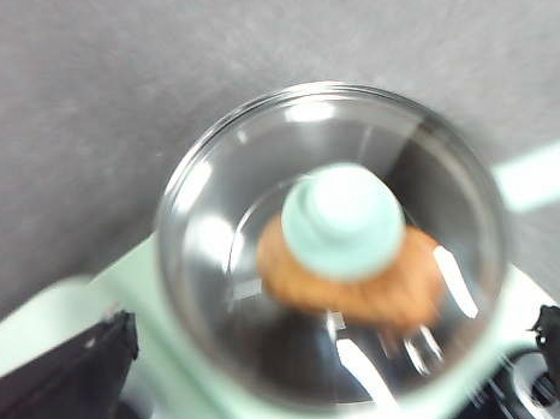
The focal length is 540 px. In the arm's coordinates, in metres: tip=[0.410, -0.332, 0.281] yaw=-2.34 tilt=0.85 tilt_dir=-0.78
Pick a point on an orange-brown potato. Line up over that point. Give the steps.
Orange-brown potato: at (413, 291)
Spot straight below the gripper: (336, 396)
Error right in the image: about 0.034 m
Error up in the image: about 0.044 m
Image right, in the arm's axes = (cos(yaw), sin(yaw)) = (cos(-2.34), sin(-2.34)) = (-0.696, -0.718)
Image up, in the arm's axes = (-sin(yaw), cos(yaw)) = (0.718, -0.696)
Move = error right * image right + error up * image up = 0.034 * (-0.696, -0.718) + 0.044 * (0.718, -0.696) = (0.008, -0.055) m
New position = tip + move = (0.410, -0.332) + (0.008, -0.055) = (0.418, -0.387) m
Length of the move = sqrt(0.008^2 + (-0.055)^2) = 0.056 m
Already lined up (within 0.02 m)? 0.056 >= 0.02, so no
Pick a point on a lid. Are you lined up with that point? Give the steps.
Lid: at (222, 219)
Spot straight below the gripper: (336, 396)
Error right in the image: about -0.055 m
Error up in the image: about 0.081 m
Image right, in the arm's axes = (cos(yaw), sin(yaw)) = (cos(-2.34), sin(-2.34)) = (-0.696, -0.718)
Image up, in the arm's axes = (-sin(yaw), cos(yaw)) = (0.718, -0.696)
Move = error right * image right + error up * image up = -0.055 * (-0.696, -0.718) + 0.081 * (0.718, -0.696) = (0.096, -0.017) m
New position = tip + move = (0.410, -0.332) + (0.096, -0.017) = (0.506, -0.349) m
Length of the move = sqrt(0.096^2 + (-0.017)^2) = 0.097 m
Lined up (within 0.02 m)? 0.097 >= 0.02, so no
